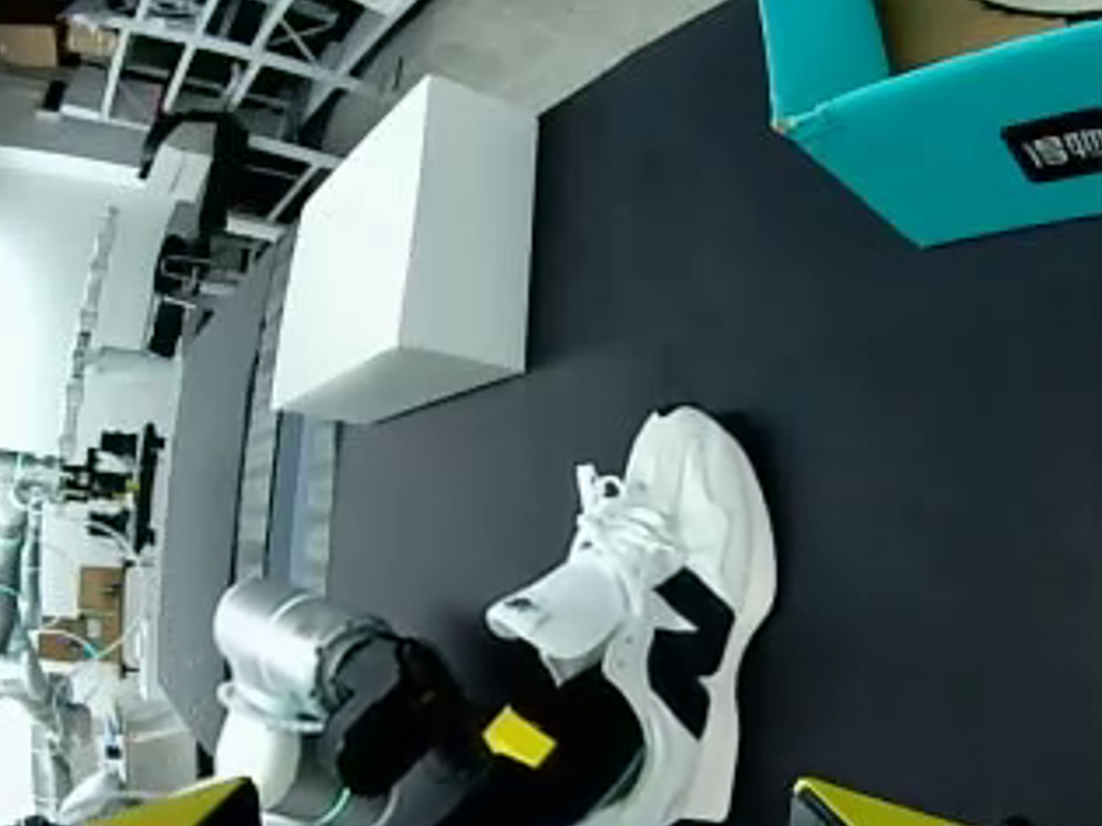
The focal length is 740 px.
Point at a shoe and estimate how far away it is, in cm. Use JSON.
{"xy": [659, 600], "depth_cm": 44.4}
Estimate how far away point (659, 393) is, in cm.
56.4
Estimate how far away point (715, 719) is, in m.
0.455
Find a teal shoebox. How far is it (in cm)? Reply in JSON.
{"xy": [991, 120], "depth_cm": 24.2}
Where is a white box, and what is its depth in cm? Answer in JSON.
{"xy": [411, 274], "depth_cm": 62.8}
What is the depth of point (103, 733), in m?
3.854
